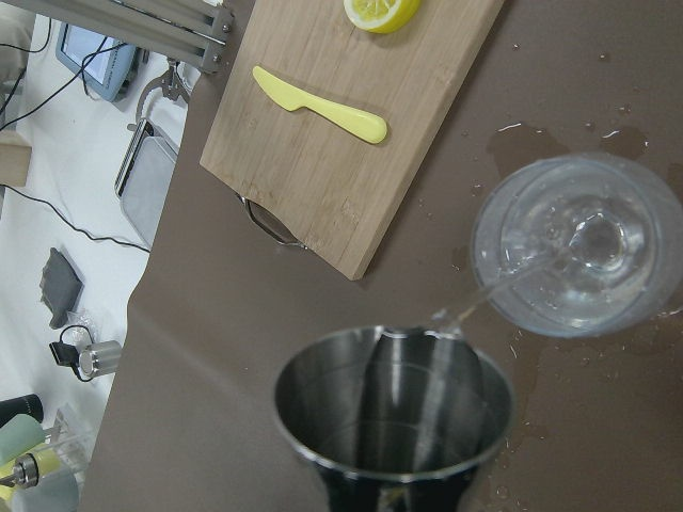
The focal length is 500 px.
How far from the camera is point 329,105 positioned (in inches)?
16.95

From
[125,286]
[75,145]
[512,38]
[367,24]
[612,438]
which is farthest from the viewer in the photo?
[75,145]

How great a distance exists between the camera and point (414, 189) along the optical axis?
414 millimetres

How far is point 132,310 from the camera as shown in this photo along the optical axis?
0.658 m

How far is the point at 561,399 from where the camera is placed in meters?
0.353

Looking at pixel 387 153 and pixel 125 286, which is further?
pixel 125 286

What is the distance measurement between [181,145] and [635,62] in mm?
463

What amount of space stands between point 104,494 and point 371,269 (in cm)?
59.5

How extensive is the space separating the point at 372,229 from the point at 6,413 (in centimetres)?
99.4

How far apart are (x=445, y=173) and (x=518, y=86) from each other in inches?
3.19

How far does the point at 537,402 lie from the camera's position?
363 mm

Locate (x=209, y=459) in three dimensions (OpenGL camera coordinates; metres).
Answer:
(-0.157, -0.238, -0.589)

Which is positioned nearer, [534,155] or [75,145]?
[534,155]

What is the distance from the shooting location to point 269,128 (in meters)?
0.483

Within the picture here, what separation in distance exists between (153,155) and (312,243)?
0.405 metres

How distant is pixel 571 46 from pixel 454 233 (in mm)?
153

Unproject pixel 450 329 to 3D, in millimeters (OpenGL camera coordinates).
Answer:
(88, -57, -401)

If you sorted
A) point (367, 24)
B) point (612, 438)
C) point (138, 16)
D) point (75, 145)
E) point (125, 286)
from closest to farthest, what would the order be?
point (612, 438) < point (367, 24) < point (138, 16) < point (125, 286) < point (75, 145)

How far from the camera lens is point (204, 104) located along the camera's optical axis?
1.825 ft

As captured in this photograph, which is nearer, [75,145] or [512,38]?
[512,38]

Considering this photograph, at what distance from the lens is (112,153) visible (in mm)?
866

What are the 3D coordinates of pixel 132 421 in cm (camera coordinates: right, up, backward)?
(-28.7, -22.4, -68.1)

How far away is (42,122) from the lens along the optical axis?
101.6 centimetres
